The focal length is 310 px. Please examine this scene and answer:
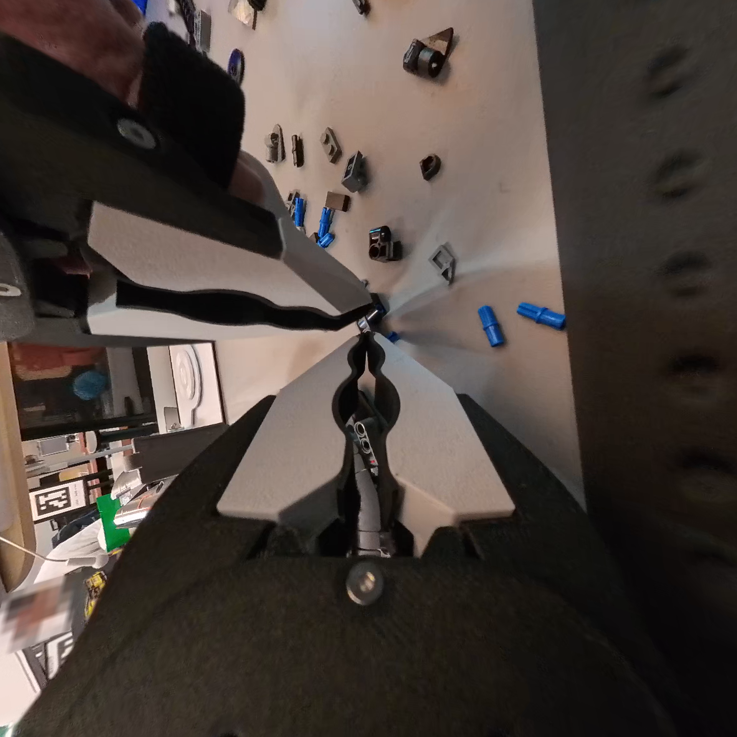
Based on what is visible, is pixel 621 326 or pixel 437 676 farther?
pixel 621 326

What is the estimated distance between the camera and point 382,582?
5.0cm

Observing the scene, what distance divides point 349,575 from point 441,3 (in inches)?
7.40

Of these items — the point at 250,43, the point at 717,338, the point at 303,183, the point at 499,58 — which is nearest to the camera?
the point at 717,338

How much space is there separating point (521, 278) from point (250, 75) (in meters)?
0.246

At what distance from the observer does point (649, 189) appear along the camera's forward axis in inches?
2.76

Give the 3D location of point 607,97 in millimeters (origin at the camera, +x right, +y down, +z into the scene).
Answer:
(57, -65, 74)

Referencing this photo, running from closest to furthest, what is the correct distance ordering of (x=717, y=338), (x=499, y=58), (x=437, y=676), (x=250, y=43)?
1. (x=437, y=676)
2. (x=717, y=338)
3. (x=499, y=58)
4. (x=250, y=43)

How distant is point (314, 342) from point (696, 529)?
0.178 meters

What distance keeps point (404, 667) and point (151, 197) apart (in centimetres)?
9.0

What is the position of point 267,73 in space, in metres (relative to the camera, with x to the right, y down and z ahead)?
(-0.066, -0.193, 0.203)

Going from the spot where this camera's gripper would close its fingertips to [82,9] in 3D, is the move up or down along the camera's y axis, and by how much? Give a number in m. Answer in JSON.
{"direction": "up", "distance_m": 0.054}

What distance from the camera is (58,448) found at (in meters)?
2.427

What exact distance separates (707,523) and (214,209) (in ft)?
0.425

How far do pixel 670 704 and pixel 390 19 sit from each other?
8.62 inches

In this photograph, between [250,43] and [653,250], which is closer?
[653,250]

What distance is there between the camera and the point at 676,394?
0.071 metres

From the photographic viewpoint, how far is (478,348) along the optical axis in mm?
123

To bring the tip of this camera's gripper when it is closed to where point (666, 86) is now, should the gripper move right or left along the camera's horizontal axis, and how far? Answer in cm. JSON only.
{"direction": "right", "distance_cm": 6.4}

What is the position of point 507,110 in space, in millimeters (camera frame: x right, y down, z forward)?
(48, -89, 106)

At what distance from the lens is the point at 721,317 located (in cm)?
6.4

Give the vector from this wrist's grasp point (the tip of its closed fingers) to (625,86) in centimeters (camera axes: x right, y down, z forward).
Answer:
(5.9, -4.9, -8.1)

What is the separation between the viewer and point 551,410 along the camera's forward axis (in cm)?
10.7

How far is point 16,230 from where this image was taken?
62 millimetres

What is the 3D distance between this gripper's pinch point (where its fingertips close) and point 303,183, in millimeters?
113

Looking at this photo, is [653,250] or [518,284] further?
[518,284]

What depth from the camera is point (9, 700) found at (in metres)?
0.248
